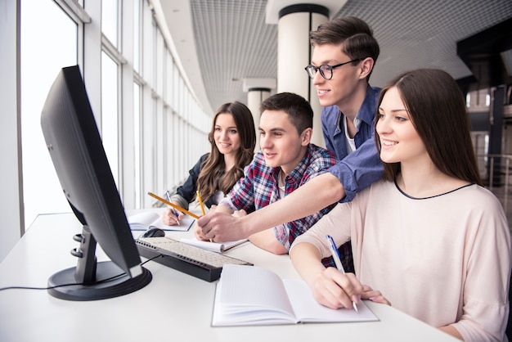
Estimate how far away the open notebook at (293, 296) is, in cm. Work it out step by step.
Endpoints: (211, 318), (378, 318)
Physical span ≈ 36.2 cm
Span in pixels = 378 - 211 = 167 px
Focal length ≈ 360 px
Depth = focal length * physical span / span in pixels = 360 * 36.2 / 167 = 78.0 cm
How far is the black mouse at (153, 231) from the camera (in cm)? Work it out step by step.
Endpoints: (141, 235), (165, 234)
Physical span ≈ 9.2 cm
Span in pixels = sqrt((165 - 141)^2 + (235 - 234)^2) = 24 px
Depth = focal length * physical span / span in pixels = 360 * 9.2 / 24 = 138.0 cm
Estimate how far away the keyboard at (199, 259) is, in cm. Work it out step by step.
Endpoints: (135, 239), (250, 264)
Physical span ≈ 36.3 cm
Span in pixels = sqrt((250 - 135)^2 + (264 - 239)^2) = 118 px
Depth = focal length * physical span / span in pixels = 360 * 36.3 / 118 = 110.7 cm
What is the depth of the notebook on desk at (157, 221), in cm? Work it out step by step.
Endpoints: (128, 220), (194, 221)
Physical span ≈ 32.7 cm
Span in pixels = sqrt((194 - 128)^2 + (221 - 220)^2) = 66 px
Depth = focal length * physical span / span in pixels = 360 * 32.7 / 66 = 178.4 cm
